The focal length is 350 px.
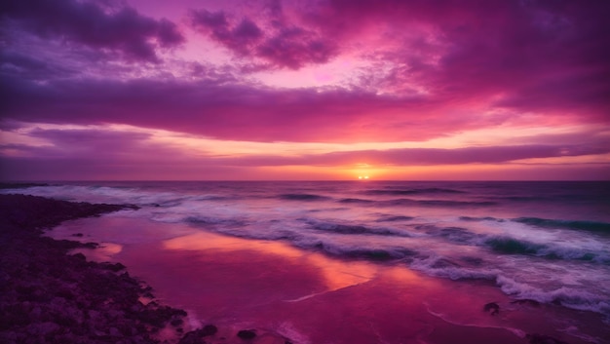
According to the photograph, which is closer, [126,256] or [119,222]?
[126,256]

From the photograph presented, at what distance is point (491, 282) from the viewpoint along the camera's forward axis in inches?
428

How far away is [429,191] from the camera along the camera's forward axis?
6412 cm

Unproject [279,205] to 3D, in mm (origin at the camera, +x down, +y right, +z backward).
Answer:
(3937, -3068, -41250)

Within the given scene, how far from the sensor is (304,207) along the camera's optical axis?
38.8 meters

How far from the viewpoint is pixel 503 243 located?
54.4 ft

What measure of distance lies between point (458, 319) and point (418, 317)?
35.6 inches

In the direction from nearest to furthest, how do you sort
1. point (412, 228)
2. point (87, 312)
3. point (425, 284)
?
point (87, 312) → point (425, 284) → point (412, 228)

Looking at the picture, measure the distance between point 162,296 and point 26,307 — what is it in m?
3.37

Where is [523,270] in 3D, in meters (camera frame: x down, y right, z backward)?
(3.48, 7.72, -12.26)

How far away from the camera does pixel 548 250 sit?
14.9 meters

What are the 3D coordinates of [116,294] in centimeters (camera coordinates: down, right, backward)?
(301, -462, -851)

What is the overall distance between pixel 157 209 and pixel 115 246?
20772 millimetres

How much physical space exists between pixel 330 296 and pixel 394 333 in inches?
95.6

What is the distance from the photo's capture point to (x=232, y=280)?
10.6m

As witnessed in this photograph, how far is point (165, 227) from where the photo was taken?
70.3 feet

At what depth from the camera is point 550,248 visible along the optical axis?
49.9ft

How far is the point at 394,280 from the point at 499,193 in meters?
56.6

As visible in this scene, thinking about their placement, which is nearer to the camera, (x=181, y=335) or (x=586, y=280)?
(x=181, y=335)

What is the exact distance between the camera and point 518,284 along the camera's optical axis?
10.4 m

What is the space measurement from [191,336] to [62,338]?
210 cm

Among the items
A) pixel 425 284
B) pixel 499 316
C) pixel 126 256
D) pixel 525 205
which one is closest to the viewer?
pixel 499 316

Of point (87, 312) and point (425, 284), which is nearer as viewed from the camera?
point (87, 312)
